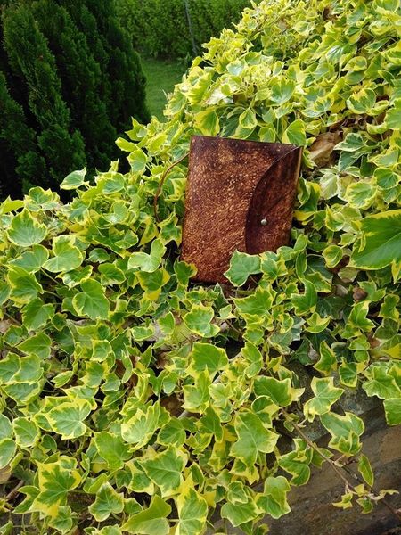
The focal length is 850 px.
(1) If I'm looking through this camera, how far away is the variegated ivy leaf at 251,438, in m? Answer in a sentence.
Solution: The estimated depth of the variegated ivy leaf at 251,438 from the camera is 1.067 m.
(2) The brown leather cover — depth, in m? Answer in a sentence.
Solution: The depth at the brown leather cover is 1.209 m.
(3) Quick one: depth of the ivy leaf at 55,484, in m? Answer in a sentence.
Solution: The photo places the ivy leaf at 55,484 at a depth of 1.081 m.
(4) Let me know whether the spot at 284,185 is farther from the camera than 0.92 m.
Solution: Yes.
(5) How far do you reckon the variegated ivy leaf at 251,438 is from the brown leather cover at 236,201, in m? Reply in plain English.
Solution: Straight-line distance, the variegated ivy leaf at 251,438 to the brown leather cover at 236,201: 0.338 m.
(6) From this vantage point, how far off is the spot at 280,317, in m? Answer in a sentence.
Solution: The photo places the spot at 280,317 at a depth of 1.151 m.
